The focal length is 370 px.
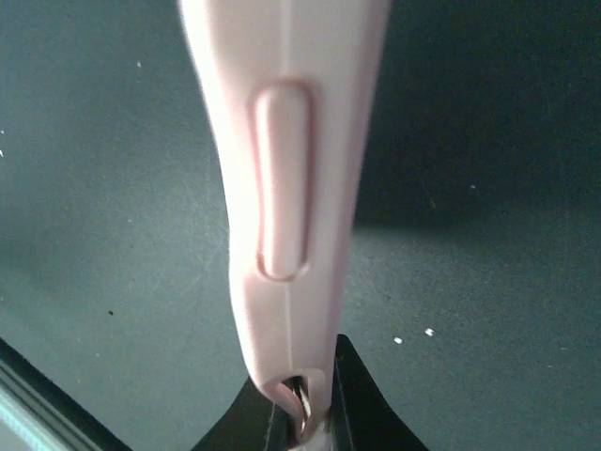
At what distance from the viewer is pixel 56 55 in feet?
0.610

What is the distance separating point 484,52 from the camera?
10.3 cm

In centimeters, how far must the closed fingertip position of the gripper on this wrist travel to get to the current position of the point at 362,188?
6.5

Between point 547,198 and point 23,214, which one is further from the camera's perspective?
point 23,214

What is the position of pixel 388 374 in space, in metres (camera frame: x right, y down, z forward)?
(0.040, 0.064, 0.159)

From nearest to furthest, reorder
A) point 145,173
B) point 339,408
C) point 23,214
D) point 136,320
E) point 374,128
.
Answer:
1. point 339,408
2. point 374,128
3. point 145,173
4. point 136,320
5. point 23,214

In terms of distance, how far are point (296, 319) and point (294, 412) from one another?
0.021 meters

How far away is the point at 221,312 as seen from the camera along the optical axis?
197 millimetres

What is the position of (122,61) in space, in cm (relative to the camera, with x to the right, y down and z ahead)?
(-8.0, -7.6, 16.7)

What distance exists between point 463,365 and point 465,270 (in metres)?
0.041

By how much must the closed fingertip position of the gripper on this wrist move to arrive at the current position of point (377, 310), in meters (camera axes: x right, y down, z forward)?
(0.030, 0.001, 0.055)

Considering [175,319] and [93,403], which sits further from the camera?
[93,403]

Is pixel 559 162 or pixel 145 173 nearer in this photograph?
pixel 559 162

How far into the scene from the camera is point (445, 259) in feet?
0.426

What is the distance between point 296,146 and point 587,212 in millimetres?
101

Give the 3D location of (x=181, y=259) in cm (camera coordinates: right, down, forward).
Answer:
(-6.1, 1.8, 19.6)

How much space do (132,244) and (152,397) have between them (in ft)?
0.420

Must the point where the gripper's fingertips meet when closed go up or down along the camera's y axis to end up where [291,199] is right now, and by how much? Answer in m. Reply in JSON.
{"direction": "up", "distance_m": 0.037}

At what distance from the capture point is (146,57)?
0.523 ft

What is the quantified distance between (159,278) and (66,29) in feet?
0.441

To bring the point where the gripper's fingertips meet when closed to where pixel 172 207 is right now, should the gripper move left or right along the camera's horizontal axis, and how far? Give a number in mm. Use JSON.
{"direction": "left", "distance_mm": 66}

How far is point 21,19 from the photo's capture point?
7.42 inches

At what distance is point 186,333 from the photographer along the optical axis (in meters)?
0.218

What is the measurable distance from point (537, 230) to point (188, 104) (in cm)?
14.0

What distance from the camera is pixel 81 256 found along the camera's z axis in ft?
0.799

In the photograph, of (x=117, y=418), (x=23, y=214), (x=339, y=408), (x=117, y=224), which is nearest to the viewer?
(x=339, y=408)

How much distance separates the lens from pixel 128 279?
0.746 feet
